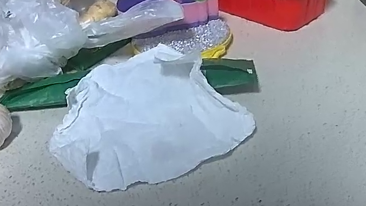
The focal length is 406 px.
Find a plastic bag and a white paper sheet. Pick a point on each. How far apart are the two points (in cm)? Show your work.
Plastic bag: at (18, 38), depth ≈ 34.6 cm
White paper sheet: at (147, 121), depth ≈ 33.1 cm
Offset in the image plane ≈ 15.0 cm
Depth offset = 34.6 - 33.1 = 1.5 cm
Total distance = √(offset in the image plane² + depth offset²) = √(15.0² + 1.5²) = 15.1 cm
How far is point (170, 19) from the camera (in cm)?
37.5
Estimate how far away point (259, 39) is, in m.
0.44
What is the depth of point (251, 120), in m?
0.32
